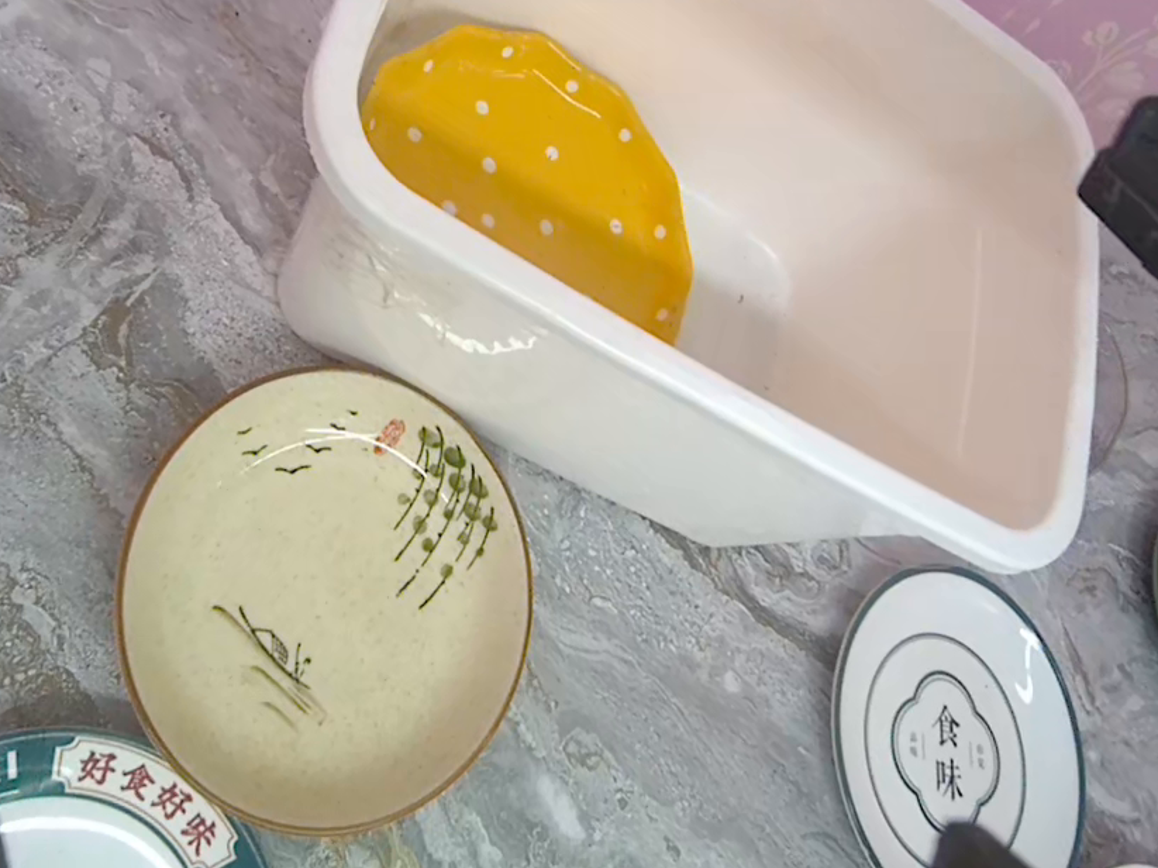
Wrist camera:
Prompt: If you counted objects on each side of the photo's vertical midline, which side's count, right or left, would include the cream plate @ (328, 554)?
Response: left

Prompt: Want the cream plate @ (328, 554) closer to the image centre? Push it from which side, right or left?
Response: left

